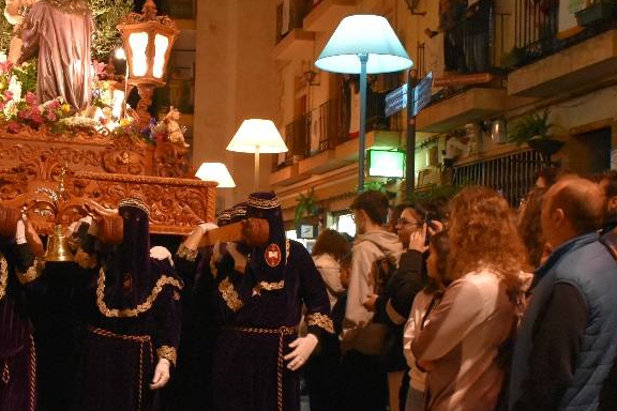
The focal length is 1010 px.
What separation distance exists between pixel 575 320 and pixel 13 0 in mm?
5842

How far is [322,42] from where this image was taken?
23749 millimetres

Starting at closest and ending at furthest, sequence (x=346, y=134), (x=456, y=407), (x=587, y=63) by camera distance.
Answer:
(x=456, y=407) → (x=587, y=63) → (x=346, y=134)

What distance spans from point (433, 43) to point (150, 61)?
32.6 feet

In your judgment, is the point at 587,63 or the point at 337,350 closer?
the point at 337,350

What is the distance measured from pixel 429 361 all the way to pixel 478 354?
0.66ft

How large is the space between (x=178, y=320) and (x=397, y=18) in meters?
14.1

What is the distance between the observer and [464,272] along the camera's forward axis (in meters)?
4.22

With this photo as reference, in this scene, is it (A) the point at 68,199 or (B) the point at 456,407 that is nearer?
(B) the point at 456,407

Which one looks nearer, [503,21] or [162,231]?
[162,231]

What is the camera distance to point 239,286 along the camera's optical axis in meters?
6.08

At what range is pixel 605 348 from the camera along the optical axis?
12.0 feet

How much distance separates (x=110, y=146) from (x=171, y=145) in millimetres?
438

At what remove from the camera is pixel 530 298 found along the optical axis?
3.84m

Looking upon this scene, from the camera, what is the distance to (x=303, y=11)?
975 inches

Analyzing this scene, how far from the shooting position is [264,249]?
607cm

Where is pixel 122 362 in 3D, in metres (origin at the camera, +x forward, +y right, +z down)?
(5.73, -1.06, 0.90)

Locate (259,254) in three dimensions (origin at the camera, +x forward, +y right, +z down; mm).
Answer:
(6085, -295, 294)

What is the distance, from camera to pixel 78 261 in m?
5.94

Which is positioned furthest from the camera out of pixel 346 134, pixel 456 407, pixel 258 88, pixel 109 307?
pixel 258 88

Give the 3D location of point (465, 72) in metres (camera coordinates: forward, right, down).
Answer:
(15.14, 2.32, -1.97)

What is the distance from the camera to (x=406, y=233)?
6.48m

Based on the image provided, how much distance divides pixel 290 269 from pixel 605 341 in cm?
277
